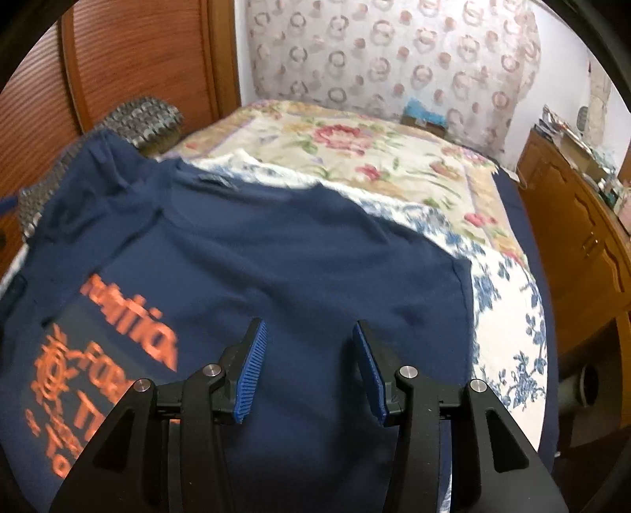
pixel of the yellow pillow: can't see any yellow pillow
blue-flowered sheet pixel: (x=509, y=316)
